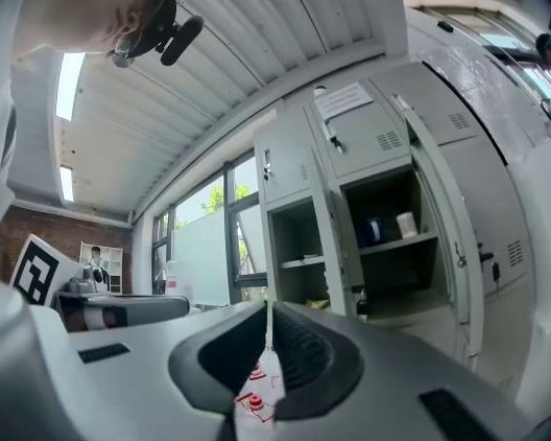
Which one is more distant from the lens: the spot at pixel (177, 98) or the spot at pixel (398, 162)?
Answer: the spot at pixel (177, 98)
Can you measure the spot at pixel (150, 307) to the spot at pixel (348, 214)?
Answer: 0.497 meters
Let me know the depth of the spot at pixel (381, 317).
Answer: 0.362 meters
